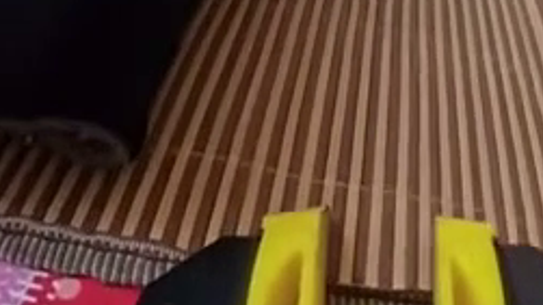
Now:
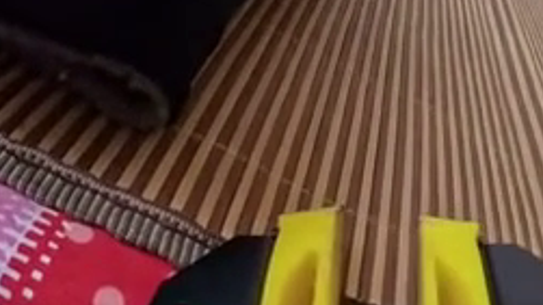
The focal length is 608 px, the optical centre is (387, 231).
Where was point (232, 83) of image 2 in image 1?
[204, 79]
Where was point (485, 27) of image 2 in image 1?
out of view
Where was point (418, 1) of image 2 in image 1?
out of view
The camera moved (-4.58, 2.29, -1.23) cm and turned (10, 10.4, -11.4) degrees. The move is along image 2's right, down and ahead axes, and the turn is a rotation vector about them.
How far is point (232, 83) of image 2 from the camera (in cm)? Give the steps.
In image 1: (204, 79)
Lens distortion: too large to triangulate
Estimated depth ≈ 25.4 cm
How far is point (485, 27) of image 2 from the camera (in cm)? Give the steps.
In image 1: out of view, so can't triangulate
Estimated depth ≈ 52.5 cm
